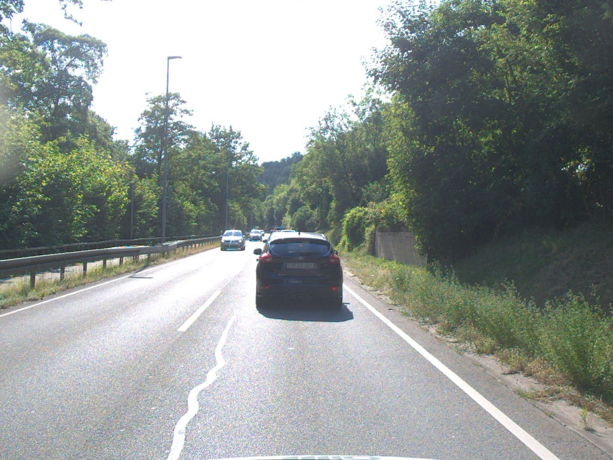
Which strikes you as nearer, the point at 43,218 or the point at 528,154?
the point at 528,154

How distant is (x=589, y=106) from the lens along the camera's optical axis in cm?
1063

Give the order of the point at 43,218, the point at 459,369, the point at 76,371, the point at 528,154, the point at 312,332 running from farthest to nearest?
the point at 43,218 → the point at 528,154 → the point at 312,332 → the point at 459,369 → the point at 76,371

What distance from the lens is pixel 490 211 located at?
56.1 feet

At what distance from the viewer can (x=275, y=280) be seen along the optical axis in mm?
11831

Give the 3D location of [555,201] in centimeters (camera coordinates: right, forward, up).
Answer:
(634, 1585, 70)

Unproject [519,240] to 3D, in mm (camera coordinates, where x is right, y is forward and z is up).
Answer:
(5367, 15667, -265)

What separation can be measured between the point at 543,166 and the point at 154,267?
604 inches

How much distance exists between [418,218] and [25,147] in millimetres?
15107

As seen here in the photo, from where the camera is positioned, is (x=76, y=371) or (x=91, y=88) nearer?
(x=76, y=371)

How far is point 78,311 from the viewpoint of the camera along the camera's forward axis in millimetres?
11481

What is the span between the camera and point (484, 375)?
6.68 m

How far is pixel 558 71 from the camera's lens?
36.5 ft

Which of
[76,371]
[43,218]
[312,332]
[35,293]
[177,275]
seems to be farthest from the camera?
[43,218]

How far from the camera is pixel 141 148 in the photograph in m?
53.4

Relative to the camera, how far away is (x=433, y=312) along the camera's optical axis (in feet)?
36.5

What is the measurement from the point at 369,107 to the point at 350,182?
25.9 ft

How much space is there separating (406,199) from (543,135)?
5.70m

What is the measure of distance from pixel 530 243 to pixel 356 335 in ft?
23.9

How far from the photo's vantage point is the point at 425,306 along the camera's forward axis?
12164 millimetres

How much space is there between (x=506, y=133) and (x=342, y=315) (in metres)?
8.86

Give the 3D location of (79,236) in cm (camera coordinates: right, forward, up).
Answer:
(-951, 2583, -27)

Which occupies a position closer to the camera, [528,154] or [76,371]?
[76,371]
